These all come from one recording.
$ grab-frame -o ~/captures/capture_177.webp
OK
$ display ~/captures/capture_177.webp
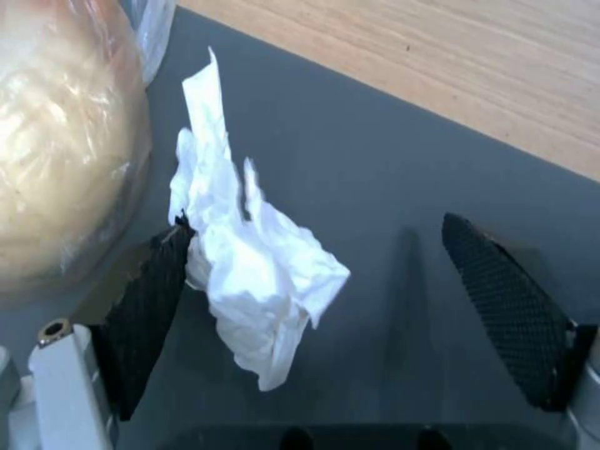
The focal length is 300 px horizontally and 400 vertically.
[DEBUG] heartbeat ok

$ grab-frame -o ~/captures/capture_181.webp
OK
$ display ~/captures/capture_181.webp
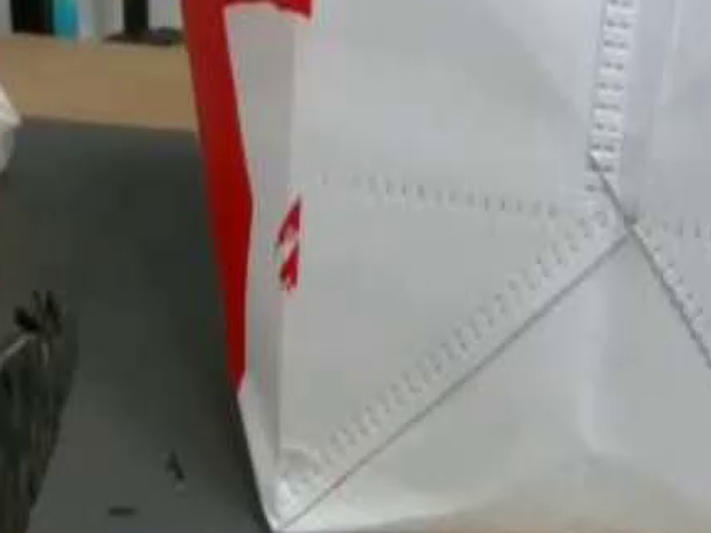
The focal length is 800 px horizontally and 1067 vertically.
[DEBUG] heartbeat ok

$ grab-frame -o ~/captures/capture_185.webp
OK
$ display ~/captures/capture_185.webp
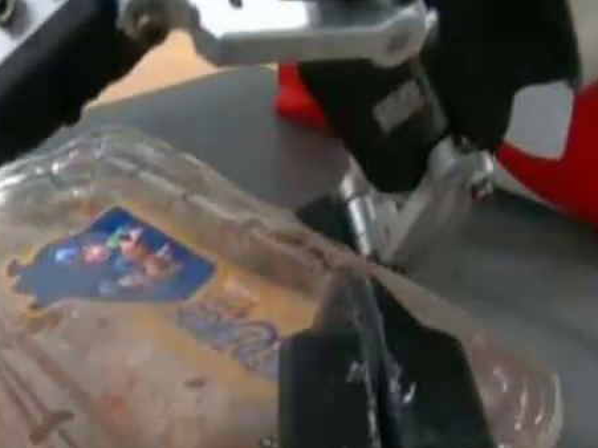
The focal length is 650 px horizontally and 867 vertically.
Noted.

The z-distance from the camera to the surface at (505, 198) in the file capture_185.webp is 0.325 metres.
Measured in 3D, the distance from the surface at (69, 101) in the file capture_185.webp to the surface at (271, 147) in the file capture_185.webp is 0.253 metres.
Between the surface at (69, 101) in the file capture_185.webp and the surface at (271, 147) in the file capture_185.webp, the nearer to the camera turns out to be the surface at (69, 101) in the file capture_185.webp.
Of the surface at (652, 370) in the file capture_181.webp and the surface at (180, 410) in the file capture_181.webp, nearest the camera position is the surface at (652, 370) in the file capture_181.webp.
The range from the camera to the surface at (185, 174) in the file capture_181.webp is 0.557 metres.
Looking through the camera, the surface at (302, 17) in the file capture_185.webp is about 0.106 metres away.
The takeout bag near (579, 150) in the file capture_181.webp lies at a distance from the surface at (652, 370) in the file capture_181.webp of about 0.063 metres.
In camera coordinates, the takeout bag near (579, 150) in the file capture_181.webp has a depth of 0.247 metres.
